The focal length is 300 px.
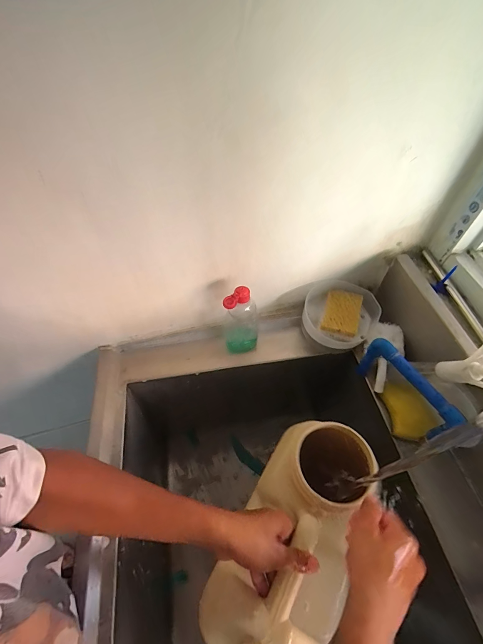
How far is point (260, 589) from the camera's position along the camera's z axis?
357 millimetres

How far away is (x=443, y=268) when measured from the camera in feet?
1.89

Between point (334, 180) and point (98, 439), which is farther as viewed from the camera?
point (98, 439)

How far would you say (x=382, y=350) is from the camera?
49.4 centimetres

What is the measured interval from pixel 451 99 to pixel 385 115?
0.294 feet

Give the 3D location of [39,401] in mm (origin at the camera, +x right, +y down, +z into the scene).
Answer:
(-422, 166, 616)

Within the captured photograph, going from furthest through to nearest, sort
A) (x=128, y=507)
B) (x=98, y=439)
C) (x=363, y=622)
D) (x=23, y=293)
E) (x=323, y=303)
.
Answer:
(x=323, y=303) > (x=98, y=439) > (x=23, y=293) > (x=128, y=507) > (x=363, y=622)

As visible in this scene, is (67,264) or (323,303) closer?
(67,264)

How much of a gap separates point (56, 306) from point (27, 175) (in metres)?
0.27

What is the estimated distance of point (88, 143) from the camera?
23.5 centimetres

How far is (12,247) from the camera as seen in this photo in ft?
1.21

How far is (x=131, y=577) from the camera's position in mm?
471

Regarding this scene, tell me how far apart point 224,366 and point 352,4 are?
1.745 feet

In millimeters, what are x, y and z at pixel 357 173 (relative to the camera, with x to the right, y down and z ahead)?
(178, -227, 450)

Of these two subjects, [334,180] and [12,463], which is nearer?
[12,463]

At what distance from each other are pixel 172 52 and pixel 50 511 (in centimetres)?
44.1

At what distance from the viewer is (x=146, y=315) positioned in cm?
56.3

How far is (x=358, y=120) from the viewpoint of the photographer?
0.39 meters

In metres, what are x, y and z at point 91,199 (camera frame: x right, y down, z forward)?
(-0.167, -0.136, 0.329)

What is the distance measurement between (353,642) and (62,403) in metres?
0.61

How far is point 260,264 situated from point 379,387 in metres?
0.32

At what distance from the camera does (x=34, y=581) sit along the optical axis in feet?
1.01

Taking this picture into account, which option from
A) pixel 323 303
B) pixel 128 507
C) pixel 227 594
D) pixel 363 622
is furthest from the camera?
pixel 323 303
